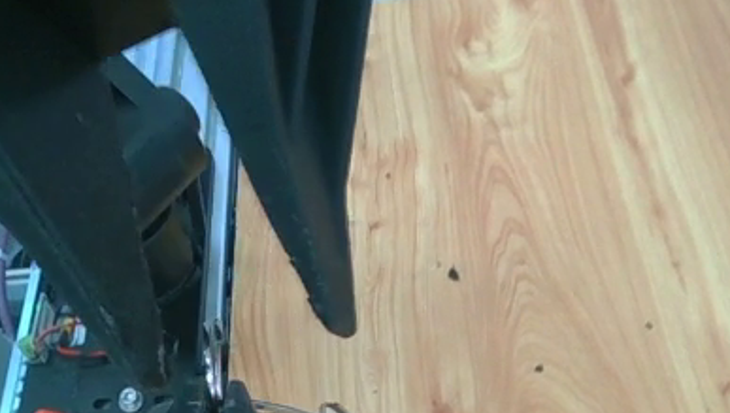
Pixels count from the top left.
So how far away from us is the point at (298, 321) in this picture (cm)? 46.5
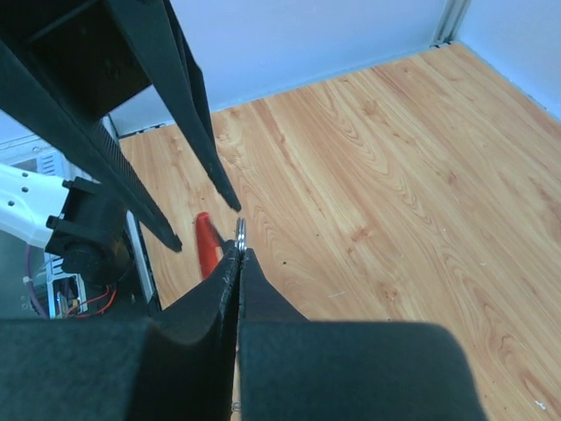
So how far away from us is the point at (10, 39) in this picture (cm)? 10.9
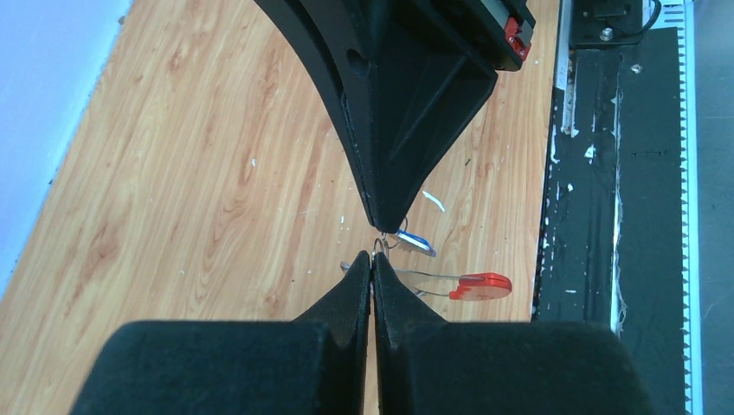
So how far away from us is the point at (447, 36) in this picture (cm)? 12.3
